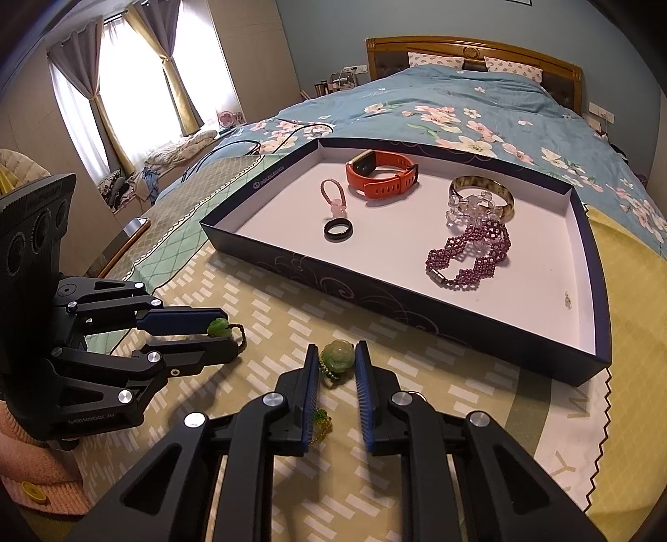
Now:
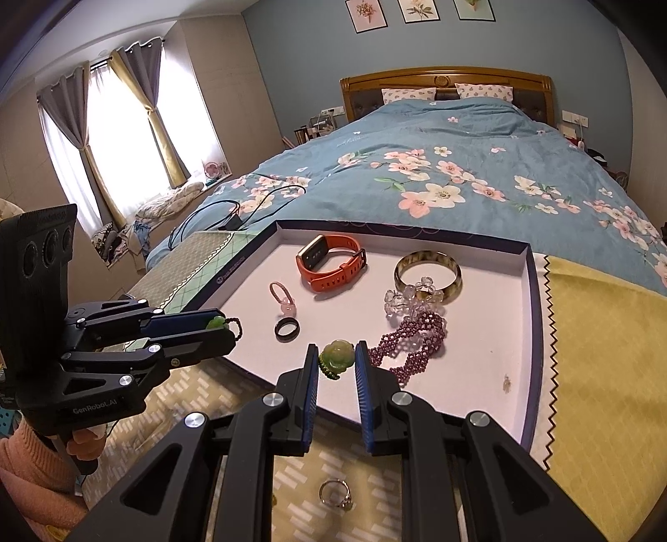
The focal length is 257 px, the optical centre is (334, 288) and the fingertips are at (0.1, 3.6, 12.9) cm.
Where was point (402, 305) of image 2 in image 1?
[463, 216]
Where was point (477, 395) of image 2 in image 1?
[544, 307]
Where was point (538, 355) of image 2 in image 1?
[596, 279]
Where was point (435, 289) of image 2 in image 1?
[495, 205]
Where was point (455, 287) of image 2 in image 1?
[510, 209]
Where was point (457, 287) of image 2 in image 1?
[511, 210]
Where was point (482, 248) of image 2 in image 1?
[530, 182]
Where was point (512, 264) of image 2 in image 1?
[556, 204]
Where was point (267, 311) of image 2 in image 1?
[313, 215]
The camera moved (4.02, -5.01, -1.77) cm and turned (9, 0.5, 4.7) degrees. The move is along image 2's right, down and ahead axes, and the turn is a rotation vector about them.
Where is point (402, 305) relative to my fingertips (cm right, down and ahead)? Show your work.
Match in image 1: (463, 216)
Lens distortion: too large to triangulate
Estimated depth ≈ 19.5 cm
Right of the camera = (x - centre x) · depth / focal length = (402 - 334) · 19.5 / 257 = 5.2 cm
Down from the camera = (y - centre y) · depth / focal length = (305 - 288) · 19.5 / 257 = 1.3 cm
Offset = (right, down, depth) - fingertips = (5.2, 1.3, 19.5) - (0.1, 3.6, 12.9) = (5.1, -2.3, 6.6) cm
Is that point where the fingertips would close? no
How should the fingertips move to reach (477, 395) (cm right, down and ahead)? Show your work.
Match in image 1: (544, 307)
Lens distortion: too large to triangulate
Estimated depth ≈ 13.8 cm
Right of the camera ≈ 9.3 cm
Down from the camera ≈ 7.0 cm
Offset = (right, down, depth) - fingertips = (9.3, 7.0, 13.8) - (0.1, 3.6, 12.9) = (9.2, 3.4, 0.9) cm
Is that point where the fingertips would close? no
